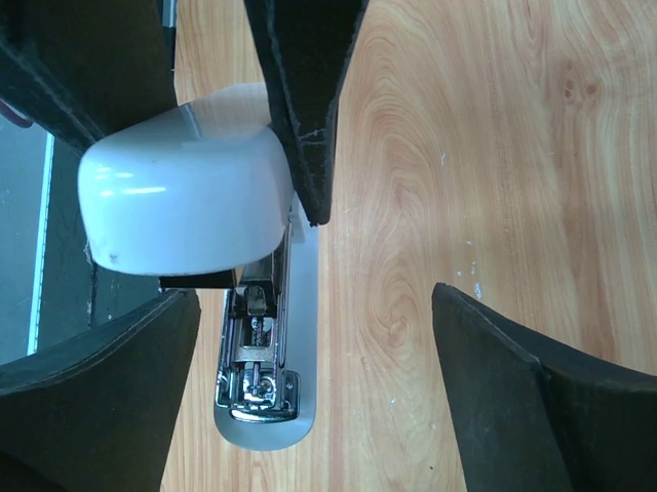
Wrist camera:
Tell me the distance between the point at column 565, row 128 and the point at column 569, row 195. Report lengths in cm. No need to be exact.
Approximately 4 cm

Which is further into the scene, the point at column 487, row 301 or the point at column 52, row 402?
The point at column 487, row 301

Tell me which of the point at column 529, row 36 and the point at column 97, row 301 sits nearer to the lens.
The point at column 529, row 36

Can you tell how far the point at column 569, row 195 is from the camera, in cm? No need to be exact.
Approximately 24 cm

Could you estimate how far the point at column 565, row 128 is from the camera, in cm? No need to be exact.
Approximately 24 cm

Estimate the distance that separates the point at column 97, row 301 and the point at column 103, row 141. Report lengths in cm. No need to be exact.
Approximately 31 cm

